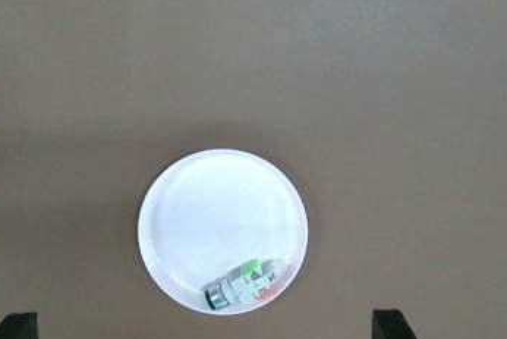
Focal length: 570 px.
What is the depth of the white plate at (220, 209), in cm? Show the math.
Actual size ≈ 18.4 cm
Edge pixels: (138, 232), (306, 232)
Size in pixels = 306 - 138 = 168 px
Depth = focal length * actual size / size in pixels = 570 * 18.4 / 168 = 62.4 cm
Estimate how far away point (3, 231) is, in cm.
63.3
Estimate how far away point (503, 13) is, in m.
0.605
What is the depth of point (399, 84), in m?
0.614
